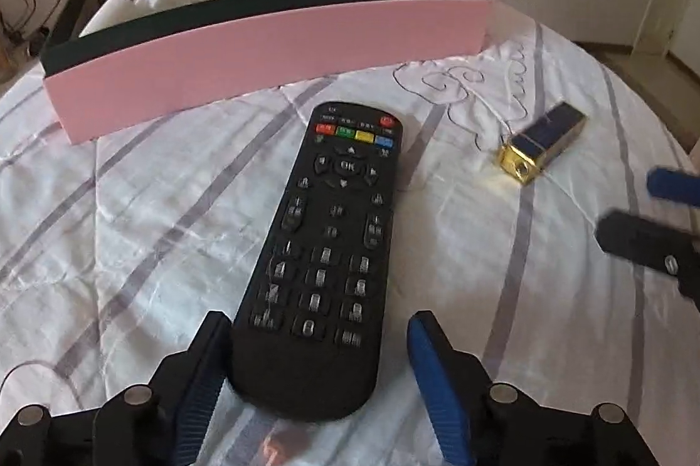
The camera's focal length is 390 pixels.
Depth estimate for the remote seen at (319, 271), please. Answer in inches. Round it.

5 inches

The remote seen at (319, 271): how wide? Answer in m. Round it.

0.04 metres

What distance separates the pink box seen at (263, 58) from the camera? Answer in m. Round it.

0.19 metres

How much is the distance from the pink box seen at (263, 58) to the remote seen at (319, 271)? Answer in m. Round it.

0.13 metres

